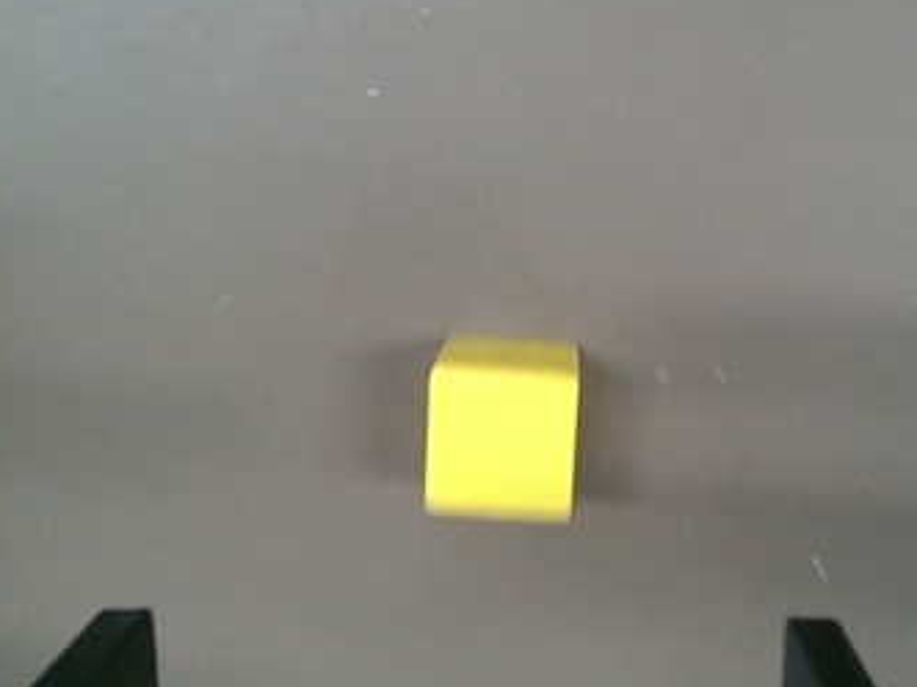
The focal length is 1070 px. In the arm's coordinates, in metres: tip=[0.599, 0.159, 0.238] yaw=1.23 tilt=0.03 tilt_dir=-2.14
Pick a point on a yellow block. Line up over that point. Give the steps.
Yellow block: at (504, 395)
Going straight down, the gripper lands at: (527, 372)
Offset right in the image ≈ -0.007 m
Offset up in the image ≈ -0.007 m
Image right, in the arm's axes = (cos(yaw), sin(yaw)) = (cos(1.23), sin(1.23)) = (0.334, 0.942)
Image up, in the arm's axes = (-sin(yaw), cos(yaw)) = (-0.942, 0.334)
Move = offset right · image right + offset up · image up = -0.007 · (0.334, 0.942) + (-0.007) · (-0.942, 0.334) = (0.004, -0.009) m
Goal = tip + move = (0.599, 0.159) + (0.004, -0.009) = (0.603, 0.150) m
Distance to move = √(0.004² + (-0.009)²) = 0.010 m
Lined up before moving (within 0.02 m)? 0.010 < 0.02, so yes
